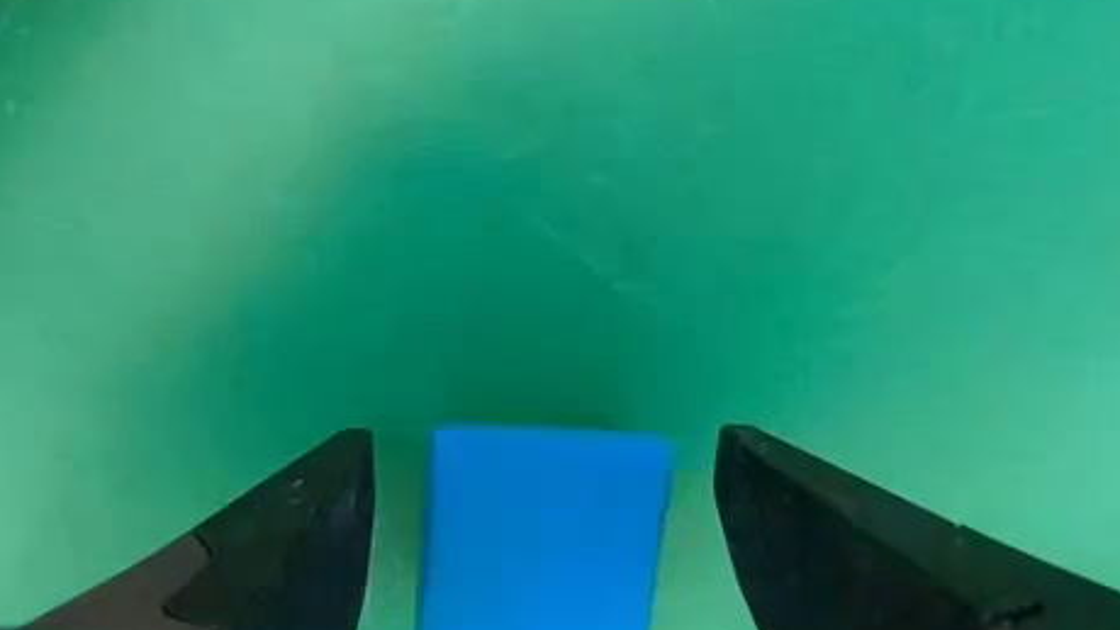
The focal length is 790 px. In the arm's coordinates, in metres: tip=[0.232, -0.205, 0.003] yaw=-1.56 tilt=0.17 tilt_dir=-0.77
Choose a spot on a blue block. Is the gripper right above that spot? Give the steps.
Blue block: at (541, 572)
Going straight down, the gripper lands at: (542, 468)
Error right in the picture ≈ -0.003 m
Error up in the picture ≈ -0.006 m
Picture right, in the arm's axes = (cos(yaw), sin(yaw)) = (cos(-1.56), sin(-1.56)) = (0.011, -1.000)
Picture up, in the arm's axes = (-sin(yaw), cos(yaw)) = (1.000, 0.011)
Move = error right · picture right + error up · picture up = -0.003 · (0.011, -1.000) + (-0.006) · (1.000, 0.011) = (-0.006, 0.003) m
New position = tip + move = (0.232, -0.205) + (-0.006, 0.003) = (0.226, -0.202) m
Distance to move = √((-0.006)² + 0.003²) = 0.007 m
Lined up (within 0.02 m)? 0.007 < 0.02, so yes
